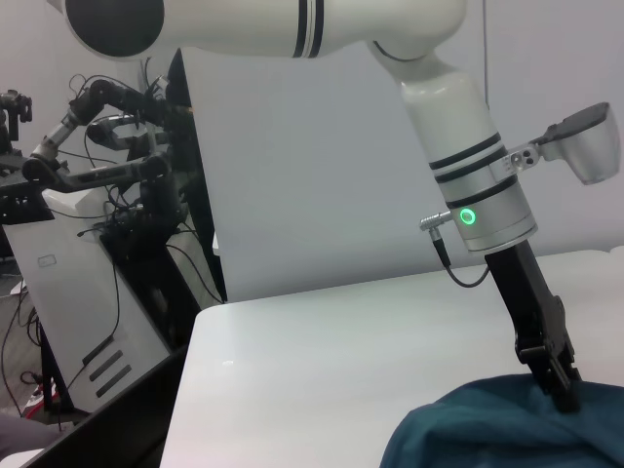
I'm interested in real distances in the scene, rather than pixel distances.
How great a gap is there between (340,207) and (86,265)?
1164mm

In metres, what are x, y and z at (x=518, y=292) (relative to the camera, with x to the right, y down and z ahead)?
(0.162, 0.045, 0.479)

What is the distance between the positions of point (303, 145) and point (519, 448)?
471 millimetres

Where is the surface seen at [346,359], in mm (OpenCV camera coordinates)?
(32, 139, 666)

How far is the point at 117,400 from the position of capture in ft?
2.245

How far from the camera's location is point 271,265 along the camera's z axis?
0.871 metres

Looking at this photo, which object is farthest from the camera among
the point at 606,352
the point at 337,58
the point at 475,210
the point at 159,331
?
the point at 159,331

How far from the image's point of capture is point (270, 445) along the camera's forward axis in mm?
542

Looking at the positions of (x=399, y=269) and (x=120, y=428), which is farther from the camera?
(x=399, y=269)

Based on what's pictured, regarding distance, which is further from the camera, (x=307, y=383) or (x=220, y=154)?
(x=220, y=154)

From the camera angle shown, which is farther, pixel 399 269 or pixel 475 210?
pixel 399 269

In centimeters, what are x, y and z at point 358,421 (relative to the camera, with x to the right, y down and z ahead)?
(3.8, 17.4, 55.7)

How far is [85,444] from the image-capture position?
65.0 centimetres

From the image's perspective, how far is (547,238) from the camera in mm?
863

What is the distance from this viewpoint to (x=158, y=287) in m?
1.866

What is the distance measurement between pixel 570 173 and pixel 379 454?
51.3 cm

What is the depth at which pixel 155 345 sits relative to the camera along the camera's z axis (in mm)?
1862

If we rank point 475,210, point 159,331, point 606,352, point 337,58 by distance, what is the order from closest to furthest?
point 475,210 < point 606,352 < point 337,58 < point 159,331

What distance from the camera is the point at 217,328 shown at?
2.607ft

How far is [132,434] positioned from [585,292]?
580 mm

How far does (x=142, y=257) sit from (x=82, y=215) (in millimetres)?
216

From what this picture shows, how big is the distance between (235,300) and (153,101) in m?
0.885

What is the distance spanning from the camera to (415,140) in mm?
802
